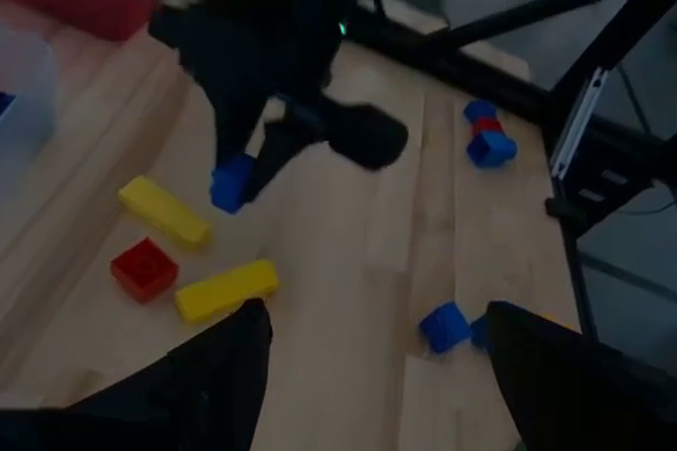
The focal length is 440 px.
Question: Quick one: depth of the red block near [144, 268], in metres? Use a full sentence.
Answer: From the viewpoint of this photo, the red block near [144, 268] is 0.30 m away.

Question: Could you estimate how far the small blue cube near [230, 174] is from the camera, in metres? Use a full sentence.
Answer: Along the camera's viewing axis, the small blue cube near [230, 174] is 0.32 m out.

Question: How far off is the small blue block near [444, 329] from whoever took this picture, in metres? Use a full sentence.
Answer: The small blue block near [444, 329] sits 0.36 m from the camera.

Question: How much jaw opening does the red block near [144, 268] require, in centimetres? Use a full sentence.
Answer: The estimated width of the red block near [144, 268] is 4 cm.

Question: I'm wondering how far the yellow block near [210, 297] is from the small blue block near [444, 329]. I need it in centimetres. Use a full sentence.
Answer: Between the small blue block near [444, 329] and the yellow block near [210, 297], the distance is 19 cm.

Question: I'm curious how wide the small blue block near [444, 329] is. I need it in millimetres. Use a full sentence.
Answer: Side to side, the width of the small blue block near [444, 329] is about 35 mm.

